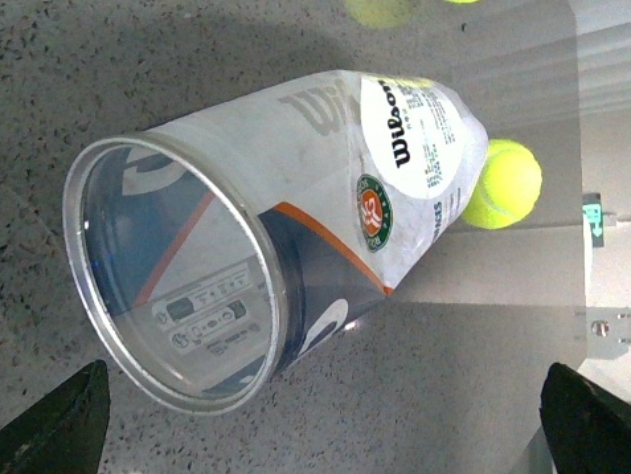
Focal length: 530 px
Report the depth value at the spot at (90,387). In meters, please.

around 0.088 meters

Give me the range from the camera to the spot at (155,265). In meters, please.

around 0.168 meters

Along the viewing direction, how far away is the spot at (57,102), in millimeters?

around 151 millimeters

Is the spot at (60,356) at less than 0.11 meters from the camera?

no

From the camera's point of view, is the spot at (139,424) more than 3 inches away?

yes

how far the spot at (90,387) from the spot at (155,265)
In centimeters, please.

around 8.3 centimeters

